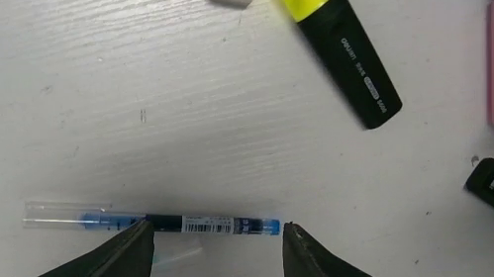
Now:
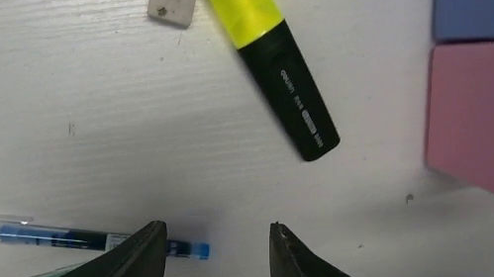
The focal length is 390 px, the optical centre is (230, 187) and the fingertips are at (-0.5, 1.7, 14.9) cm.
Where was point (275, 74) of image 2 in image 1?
[336, 42]
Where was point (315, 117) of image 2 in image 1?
[377, 83]
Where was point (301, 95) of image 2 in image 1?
[362, 62]
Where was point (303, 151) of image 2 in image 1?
[366, 119]
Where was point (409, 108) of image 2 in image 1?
[468, 67]
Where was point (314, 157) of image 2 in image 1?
[377, 124]
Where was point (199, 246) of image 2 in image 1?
[270, 223]
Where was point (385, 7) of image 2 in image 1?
out of view
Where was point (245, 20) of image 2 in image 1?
out of view
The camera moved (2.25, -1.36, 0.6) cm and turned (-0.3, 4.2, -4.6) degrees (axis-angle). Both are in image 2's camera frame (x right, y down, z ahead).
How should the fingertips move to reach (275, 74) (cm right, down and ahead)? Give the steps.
Match in image 1: (336, 42)
Lens distortion: small
With the camera's turn undone = (336, 42) rotated by (0.3, -4.2, 4.6) degrees = (317, 50)
Shift in x = 317 − 275 = 42 px
Pixels from centre = 317 − 230 = 87 px
Depth = (focal length × move right − pixels from centre × move ahead) ÷ shift = (390 × 2.25 − 87 × 0.6) ÷ 42 = (877.5 − 52.2) ÷ 42 = 825.3 ÷ 42 = 19.6 cm
Right of the camera = (x − centre x) × depth ÷ focal length = (275 − 230) × 19.6 ÷ 390 = 2.3 cm
Down from the camera = (y − centre y) × depth ÷ focal length = (74 − 187) × 19.6 ÷ 390 = -5.7 cm
From the fingertips = (right, down, depth) − fingertips = (2.3, -5.7, 19.6) − (-0.5, 1.7, 14.9) = (2.8, -7.4, 4.7) cm
If I closed now, would that point be between the fingertips? no
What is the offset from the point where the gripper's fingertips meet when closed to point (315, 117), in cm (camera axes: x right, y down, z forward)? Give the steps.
Match in image 1: (377, 83)
Lens distortion: small
With the camera's turn undone = (377, 83) rotated by (0.3, -4.2, 4.6) degrees = (353, 94)
Shift in x = 353 − 315 = 38 px
Pixels from centre = 353 − 230 = 123 px
Depth = (focal length × move right − pixels from centre × move ahead) ÷ shift = (390 × 2.25 − 123 × 0.6) ÷ 38 = (877.5 − 73.8) ÷ 38 = 803.7 ÷ 38 = 21.2 cm
Right of the camera = (x − centre x) × depth ÷ focal length = (315 − 230) × 21.2 ÷ 390 = 4.6 cm
Down from the camera = (y − centre y) × depth ÷ focal length = (117 − 187) × 21.2 ÷ 390 = -3.8 cm
From the fingertips = (right, down, depth) − fingertips = (4.6, -3.8, 21.2) − (-0.5, 1.7, 14.9) = (5.1, -5.5, 6.3) cm
If I closed now, would that point be between the fingertips? no
